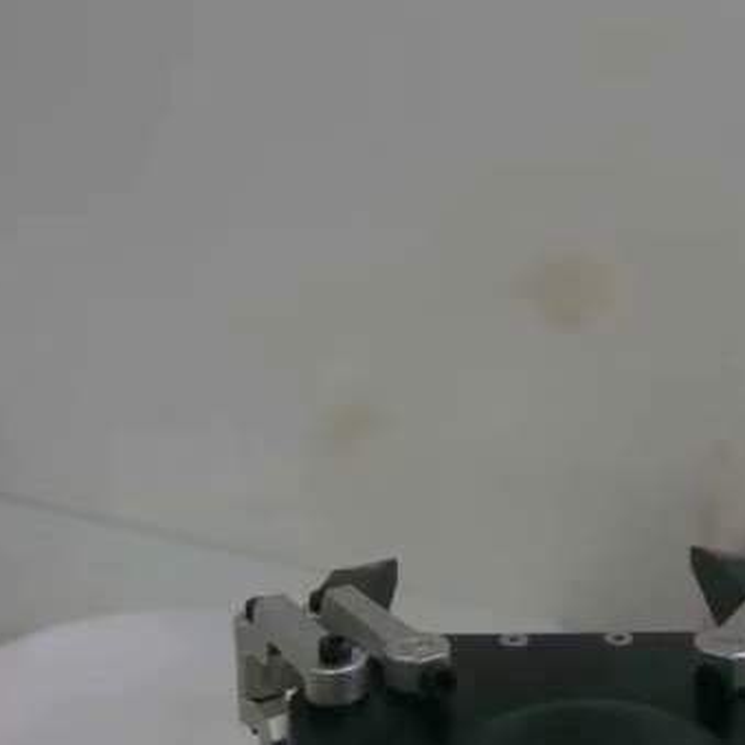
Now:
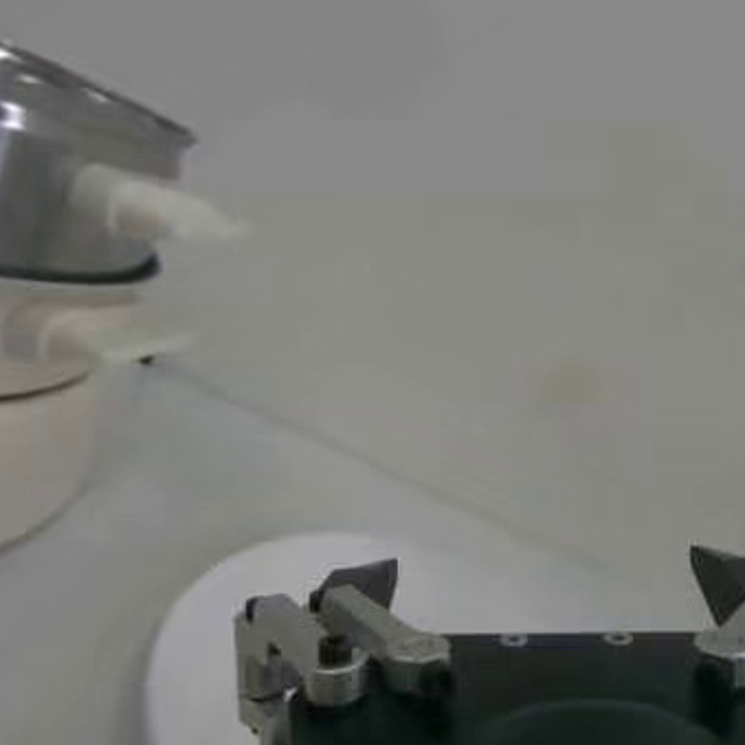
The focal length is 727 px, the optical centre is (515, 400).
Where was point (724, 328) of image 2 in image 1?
[487, 347]
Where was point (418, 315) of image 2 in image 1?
[186, 378]
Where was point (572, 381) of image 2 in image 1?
[352, 418]
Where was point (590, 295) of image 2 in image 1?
[354, 334]
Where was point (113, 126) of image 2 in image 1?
out of view
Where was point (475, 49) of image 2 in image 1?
[198, 112]
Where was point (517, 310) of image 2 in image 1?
[286, 359]
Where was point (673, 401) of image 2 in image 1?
[453, 422]
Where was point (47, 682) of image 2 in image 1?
out of view
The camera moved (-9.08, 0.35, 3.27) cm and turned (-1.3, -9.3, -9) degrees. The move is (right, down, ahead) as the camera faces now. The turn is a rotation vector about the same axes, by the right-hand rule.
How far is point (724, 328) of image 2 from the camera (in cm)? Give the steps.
Same point in image 1: (487, 347)
Lens distortion: small
Without the rotation = (487, 347) rotated by (1.3, 9.3, 9) degrees = (615, 335)
Parallax in x = 615 - 724 = -109 px
Pixels from centre = 615 - 515 = 100 px
Depth = (focal length * move right - pixels from centre * move ahead) / parallax = (727 * (-9.08) - 100 * 3.27) / (-109) = (-6601.16 - 327) / (-109) = -6928.16 / (-109) = 63.6 cm
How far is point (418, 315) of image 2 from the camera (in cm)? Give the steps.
Same point in image 1: (186, 378)
Lens distortion: small
Without the rotation = (186, 378) rotated by (1.3, 9.3, 9) degrees = (327, 324)
Parallax in x = 327 - 418 = -91 px
Pixels from centre = 327 - 515 = -188 px
Depth = (focal length * move right - pixels from centre * move ahead) / parallax = (727 * (-9.08) - (-188) * 3.27) / (-91) = (-6601.16 - (-614.76)) / (-91) = -5986.4 / (-91) = 65.8 cm
